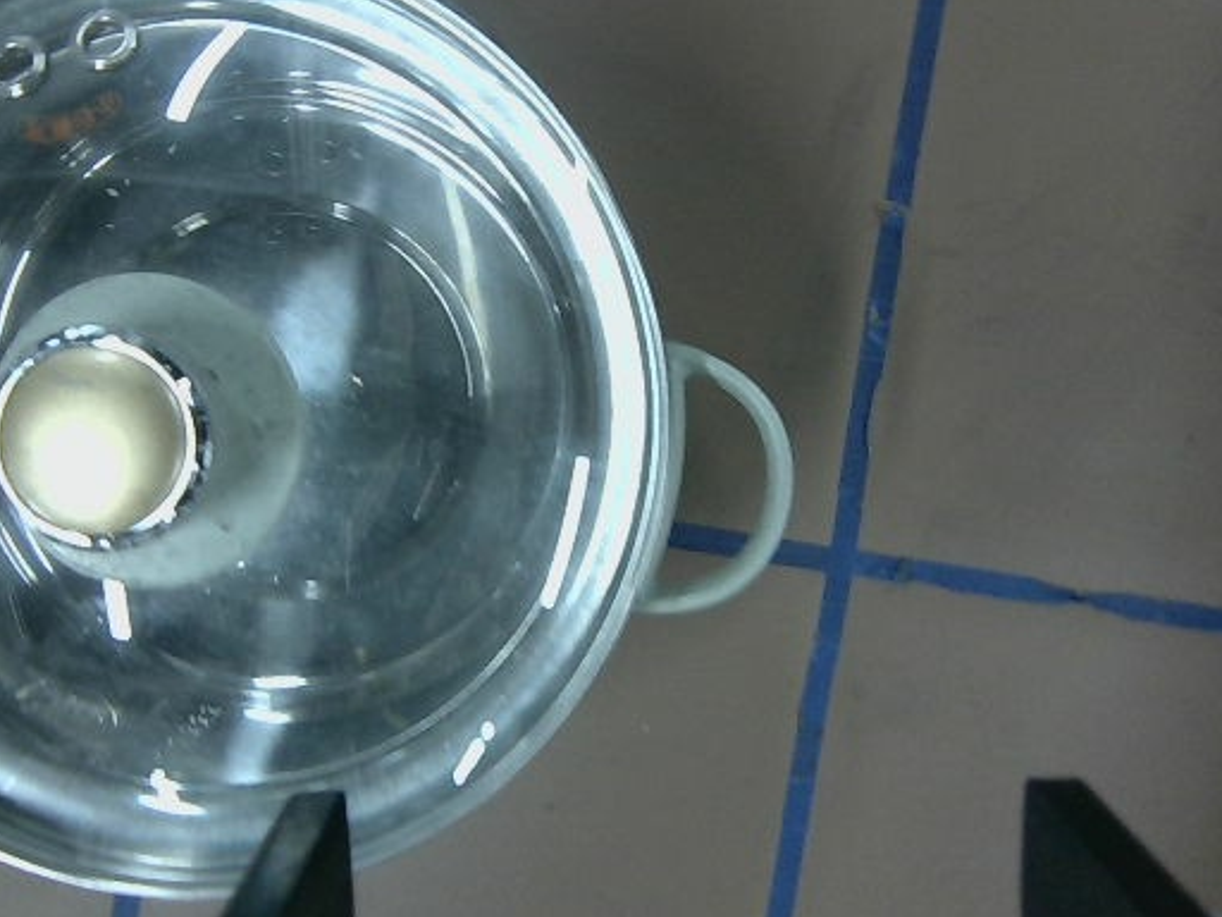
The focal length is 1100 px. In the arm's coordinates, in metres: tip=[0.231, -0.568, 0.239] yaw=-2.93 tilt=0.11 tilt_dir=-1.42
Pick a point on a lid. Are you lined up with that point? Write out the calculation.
Lid: at (249, 378)
Going straight down, the gripper lands at: (630, 576)
Gap right in the picture ≈ -0.088 m
Gap up in the picture ≈ 0.068 m
Picture right, in the arm's axes = (cos(yaw), sin(yaw)) = (cos(-2.93), sin(-2.93)) = (-0.978, -0.210)
Picture up, in the arm's axes = (-sin(yaw), cos(yaw)) = (0.210, -0.978)
Move = gap right × picture right + gap up × picture up = -0.088 × (-0.978, -0.210) + 0.068 × (0.210, -0.978) = (0.100, -0.048) m
Target = tip + move = (0.231, -0.568) + (0.100, -0.048) = (0.331, -0.616) m
Distance to move = √(0.100² + (-0.048)²) = 0.111 m
Lined up (within 0.02 m)? 0.111 ≥ 0.02, so no
